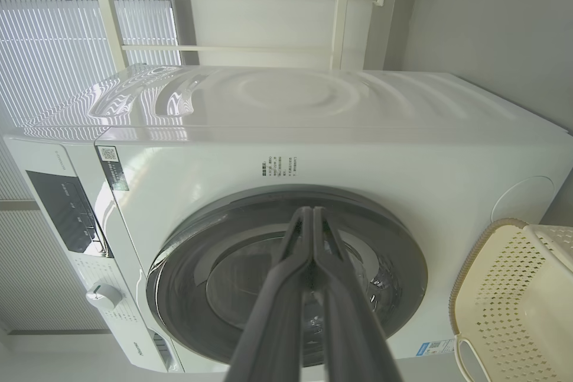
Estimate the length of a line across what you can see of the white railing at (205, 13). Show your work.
Actual span ≈ 91.6 cm
Opposite edges: (101, 13), (346, 13)
Span in the image = 346 − 101 = 245 px
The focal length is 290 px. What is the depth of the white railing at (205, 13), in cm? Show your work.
Depth = focal length × actual span / span in the image = 290 × 91.6 / 245 = 108.4 cm
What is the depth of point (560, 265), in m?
0.34
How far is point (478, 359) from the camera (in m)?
0.52
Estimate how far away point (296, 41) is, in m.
1.23
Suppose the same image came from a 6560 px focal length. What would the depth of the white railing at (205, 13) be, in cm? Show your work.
Depth = focal length × actual span / span in the image = 6560 × 91.6 / 245 = 2452.6 cm
